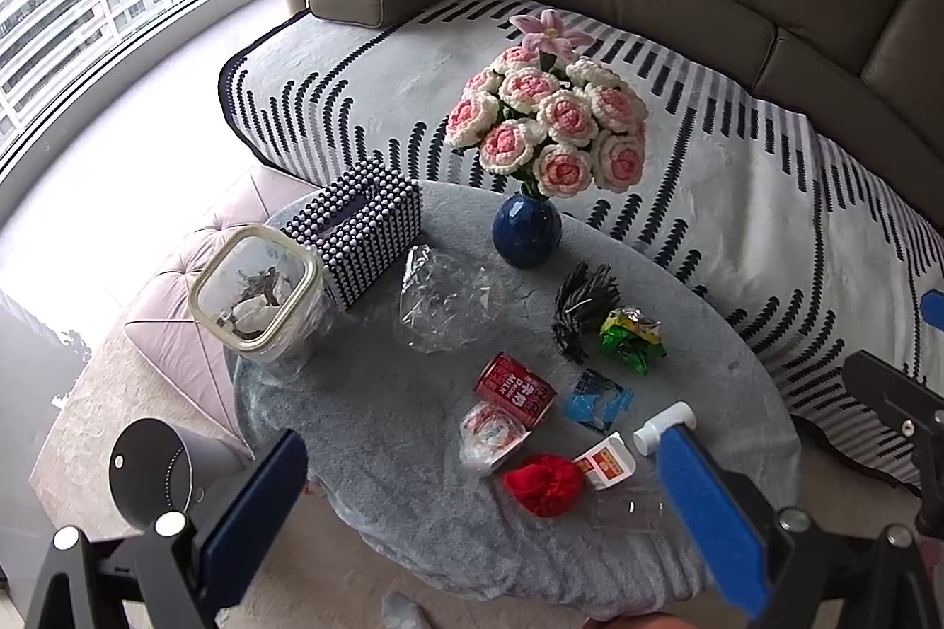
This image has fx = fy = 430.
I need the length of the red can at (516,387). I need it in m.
0.090 m
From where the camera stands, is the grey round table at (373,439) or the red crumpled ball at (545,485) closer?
The red crumpled ball
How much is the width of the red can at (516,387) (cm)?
5.8 cm
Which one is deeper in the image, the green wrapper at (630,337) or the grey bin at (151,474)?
The grey bin
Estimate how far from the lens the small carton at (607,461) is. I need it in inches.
16.8 in
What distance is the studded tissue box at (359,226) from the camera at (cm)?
55.3 cm
